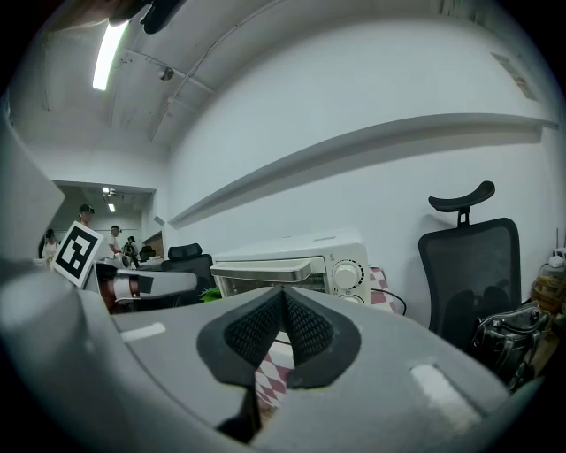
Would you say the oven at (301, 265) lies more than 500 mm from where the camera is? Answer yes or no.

no

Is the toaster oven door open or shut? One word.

Shut

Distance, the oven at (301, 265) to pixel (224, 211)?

1232 mm

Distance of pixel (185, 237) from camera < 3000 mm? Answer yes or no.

yes

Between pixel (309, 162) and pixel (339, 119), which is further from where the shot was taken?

pixel (309, 162)

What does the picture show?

A fisheye view past a gripper's dark fingers shows a white toaster oven on a red-and-white checked cloth, with black mesh office chairs and a few people in a white-walled room.

